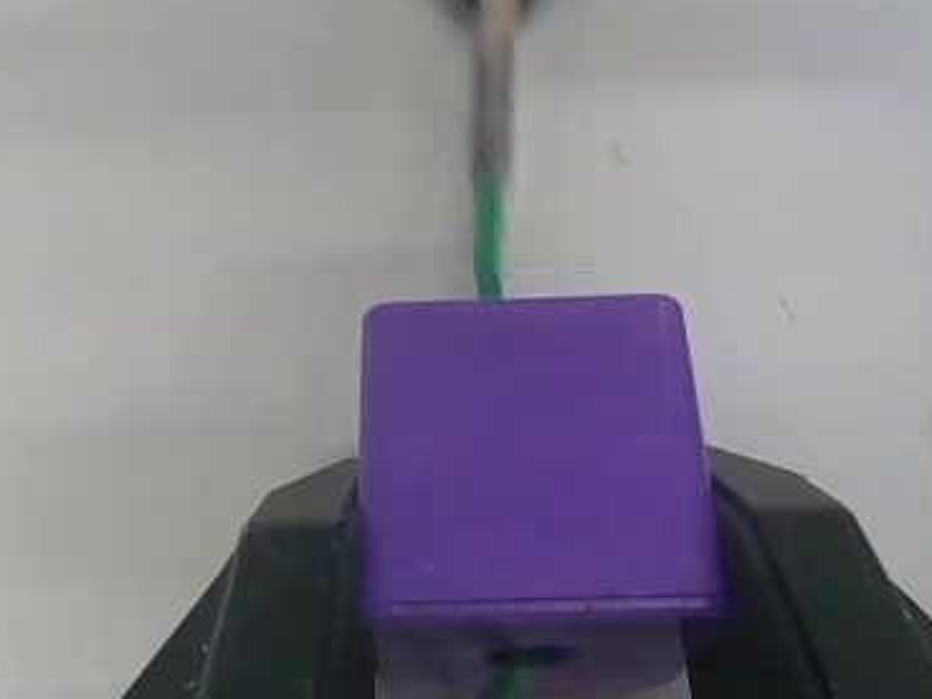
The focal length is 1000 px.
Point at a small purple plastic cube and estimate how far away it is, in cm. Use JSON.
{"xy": [530, 459], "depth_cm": 8.1}
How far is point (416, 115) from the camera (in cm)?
13.1
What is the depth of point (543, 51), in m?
0.134
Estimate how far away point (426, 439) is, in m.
0.083
